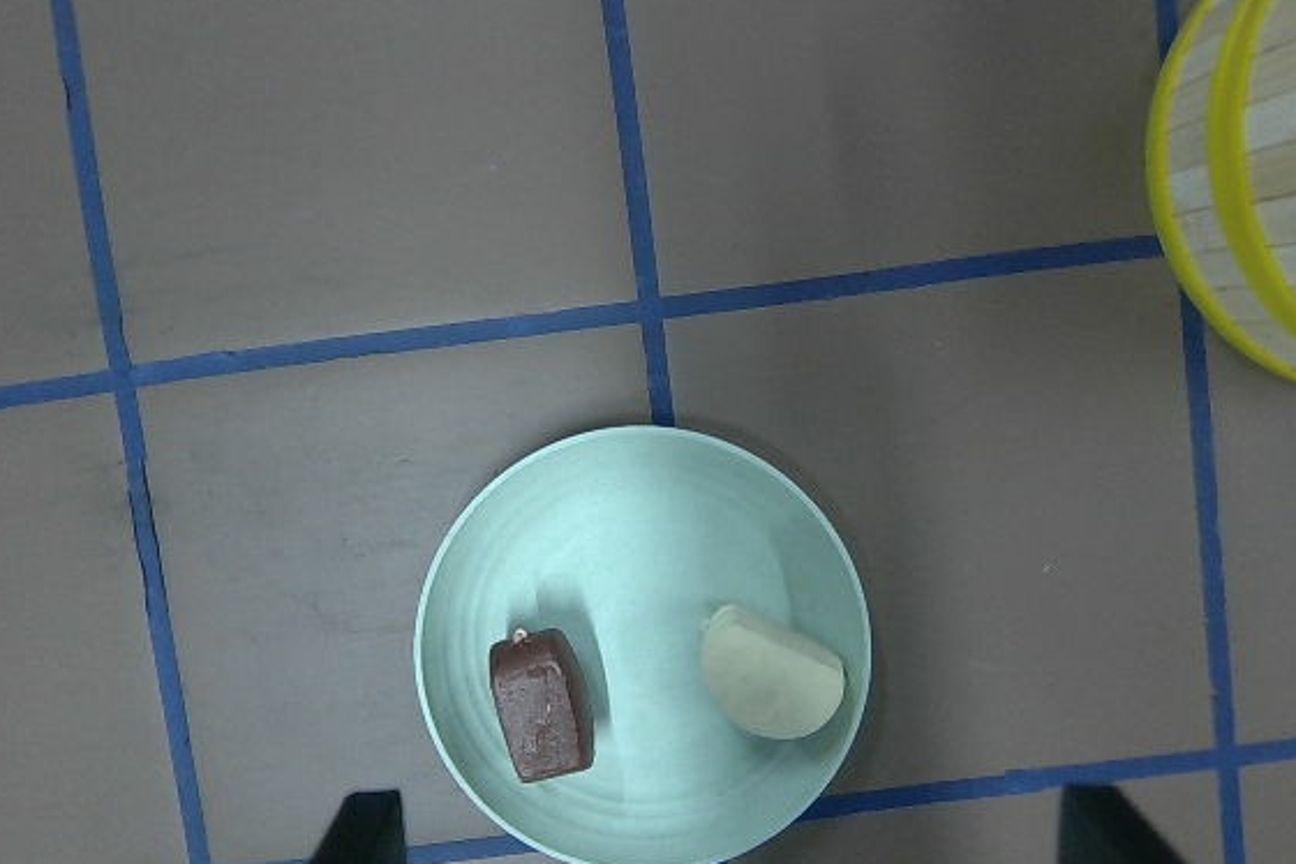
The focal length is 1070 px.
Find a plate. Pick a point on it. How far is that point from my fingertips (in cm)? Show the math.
Where the fingertips would meet: at (724, 815), depth ~ 16.0 cm
Plate: at (617, 537), depth ~ 48.4 cm
Forward = object depth - fingertip depth = 48.4 - 16.0 = 32.4 cm
Right of the fingertips ~ -2.3 cm
Down from the fingertips ~ -1.0 cm
Straight-line distance = sqrt(forward**2 + right**2 + down**2) = sqrt(32.4**2 + (-2.3)**2 + (-1.0)**2) = 32.5 cm
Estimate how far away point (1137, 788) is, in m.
0.495
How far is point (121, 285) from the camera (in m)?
0.481
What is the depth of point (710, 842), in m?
0.477
